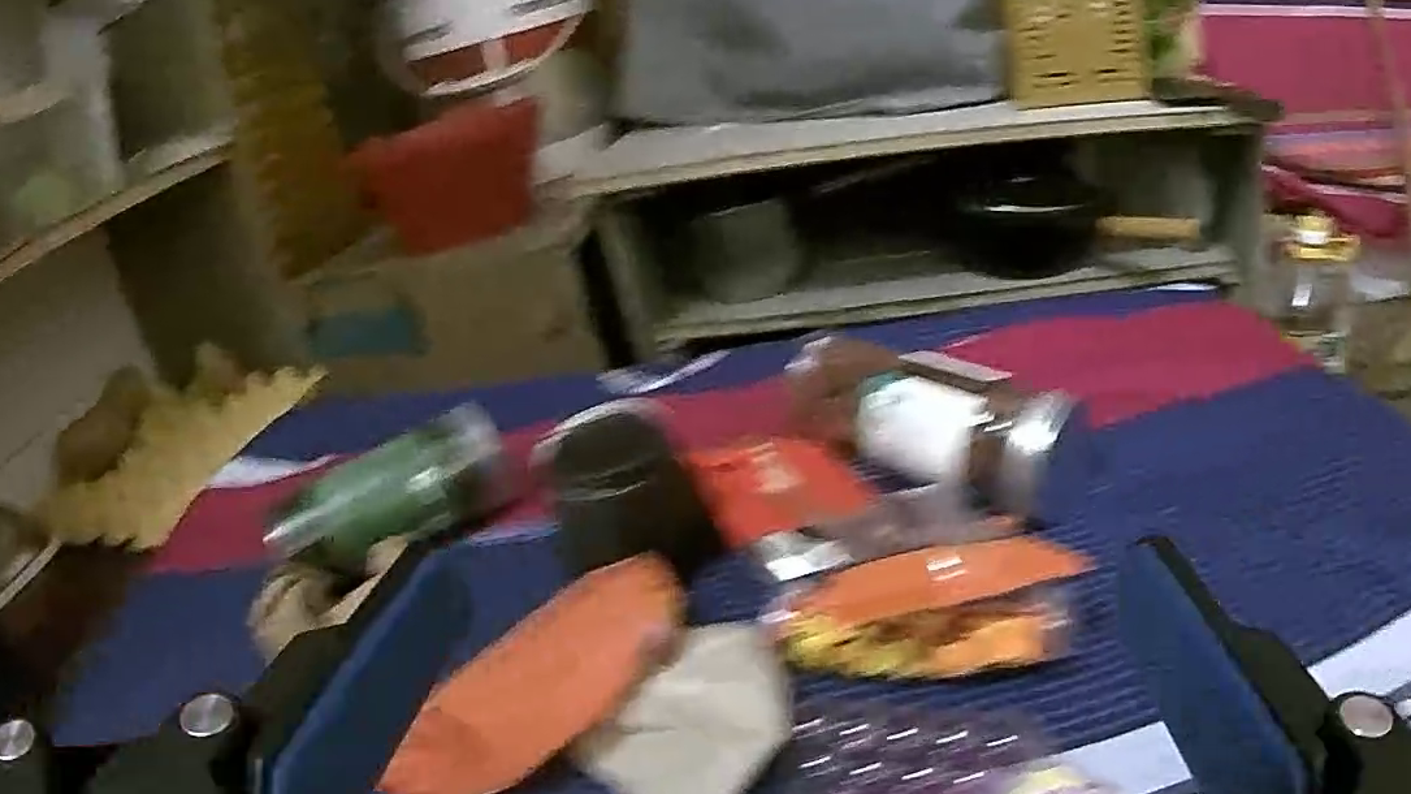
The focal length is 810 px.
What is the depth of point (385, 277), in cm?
76.0
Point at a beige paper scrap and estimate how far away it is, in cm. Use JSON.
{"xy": [706, 733], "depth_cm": 24.5}
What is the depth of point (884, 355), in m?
0.386
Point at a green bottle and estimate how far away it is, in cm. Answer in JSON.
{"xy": [394, 492], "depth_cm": 36.3}
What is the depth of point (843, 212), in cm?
105.2
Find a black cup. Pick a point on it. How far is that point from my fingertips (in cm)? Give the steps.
Where the fingertips would meet: pixel (781, 535), depth ≈ 13.1 cm
Black cup: pixel (622, 492), depth ≈ 30.2 cm
Ahead = object depth − fingertip depth = 30.2 − 13.1 = 17.1 cm
Right of the fingertips ≈ -6.2 cm
Down from the fingertips ≈ 3.0 cm
Distance = √(ahead² + right² + down²) = √(17.1² + (-6.2)² + 3.0²) = 18.4 cm
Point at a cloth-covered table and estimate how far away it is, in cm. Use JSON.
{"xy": [1305, 486], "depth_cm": 30.5}
